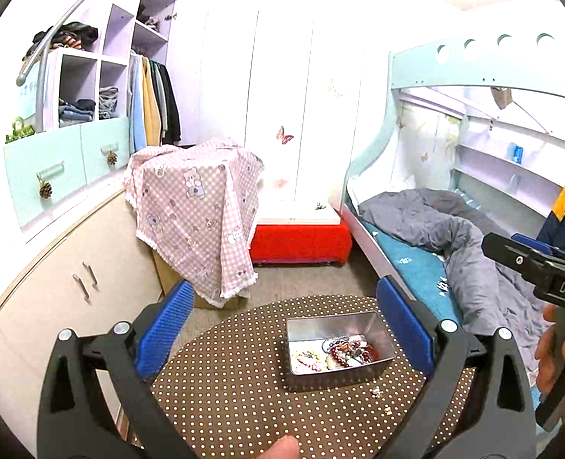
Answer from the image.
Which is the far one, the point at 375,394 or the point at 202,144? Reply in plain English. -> Probably the point at 202,144.
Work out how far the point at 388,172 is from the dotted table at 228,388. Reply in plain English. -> Looks like 1.84 metres.
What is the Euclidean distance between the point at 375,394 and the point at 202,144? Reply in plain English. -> It comes to 1.49 metres.
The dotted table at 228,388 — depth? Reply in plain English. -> That's 0.26 metres.
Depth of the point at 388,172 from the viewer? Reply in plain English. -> 1.69 metres, roughly.
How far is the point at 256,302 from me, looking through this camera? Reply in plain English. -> Roughly 1.33 metres.
